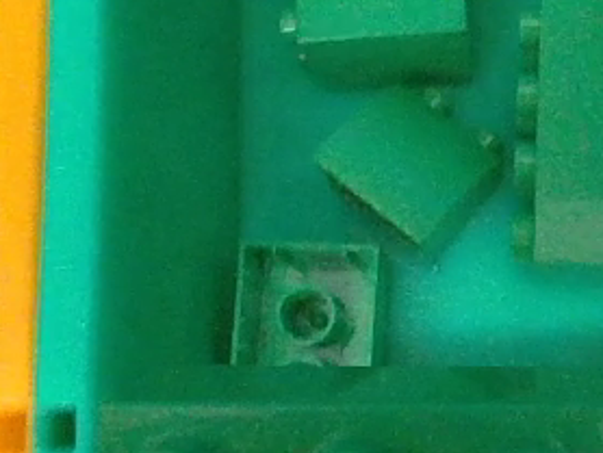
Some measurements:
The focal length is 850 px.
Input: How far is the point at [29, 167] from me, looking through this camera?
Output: Approximately 15.3 cm.
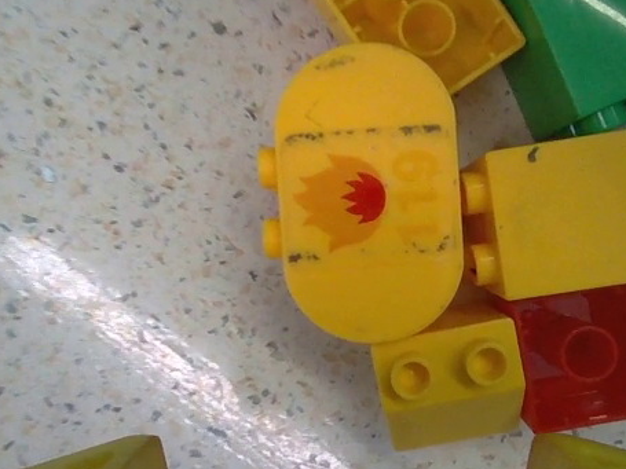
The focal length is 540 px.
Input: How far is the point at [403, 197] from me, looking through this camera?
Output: Approximately 11.3 cm.
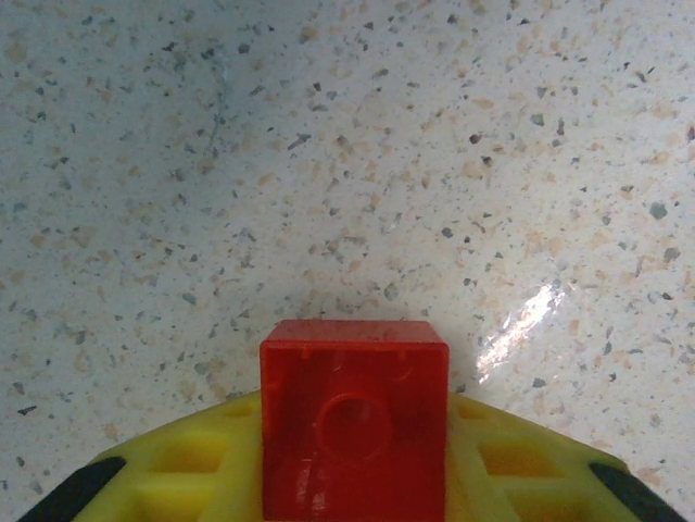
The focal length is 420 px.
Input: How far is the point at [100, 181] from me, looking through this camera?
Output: Approximately 9.1 cm.
